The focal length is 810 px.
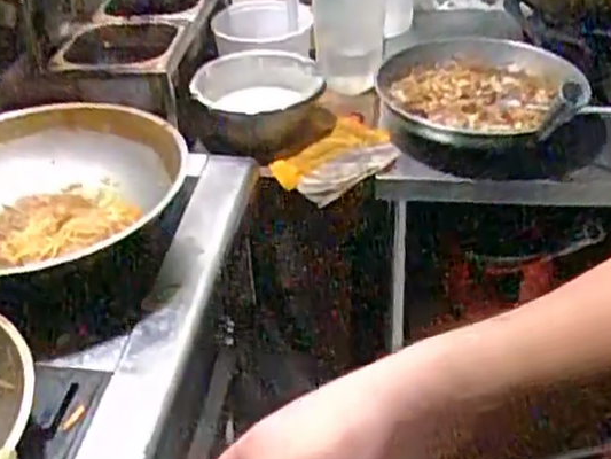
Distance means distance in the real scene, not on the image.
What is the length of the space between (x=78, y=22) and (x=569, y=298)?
41.03 inches

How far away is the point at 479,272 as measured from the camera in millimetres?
1195

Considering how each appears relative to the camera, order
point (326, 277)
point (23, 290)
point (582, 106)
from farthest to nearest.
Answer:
point (326, 277) → point (582, 106) → point (23, 290)

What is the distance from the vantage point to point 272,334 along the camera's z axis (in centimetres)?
119.5

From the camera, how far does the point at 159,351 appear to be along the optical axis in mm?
825

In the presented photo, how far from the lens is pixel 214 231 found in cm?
108.6

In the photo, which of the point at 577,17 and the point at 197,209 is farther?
the point at 577,17

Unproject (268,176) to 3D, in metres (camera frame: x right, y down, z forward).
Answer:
(-0.050, -0.072, 1.104)

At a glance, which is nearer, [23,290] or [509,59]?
[23,290]

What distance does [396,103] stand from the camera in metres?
1.161

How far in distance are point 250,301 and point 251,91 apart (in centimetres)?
33.3

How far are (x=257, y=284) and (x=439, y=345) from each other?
0.802m

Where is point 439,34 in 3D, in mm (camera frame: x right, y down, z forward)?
(269, -389, 1630)

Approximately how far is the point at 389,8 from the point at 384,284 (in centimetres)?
57.7

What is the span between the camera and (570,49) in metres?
1.259

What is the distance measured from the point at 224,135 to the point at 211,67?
4.87 inches

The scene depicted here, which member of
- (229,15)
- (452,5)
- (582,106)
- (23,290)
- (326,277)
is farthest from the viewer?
(452,5)

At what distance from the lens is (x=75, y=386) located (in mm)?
782

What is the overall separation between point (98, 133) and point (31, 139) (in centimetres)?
8.5

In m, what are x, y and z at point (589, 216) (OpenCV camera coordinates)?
(0.399, -0.019, 1.149)

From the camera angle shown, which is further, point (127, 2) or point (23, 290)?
point (127, 2)

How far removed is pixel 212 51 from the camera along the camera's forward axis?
1.201 metres

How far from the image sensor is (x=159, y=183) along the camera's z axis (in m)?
0.990
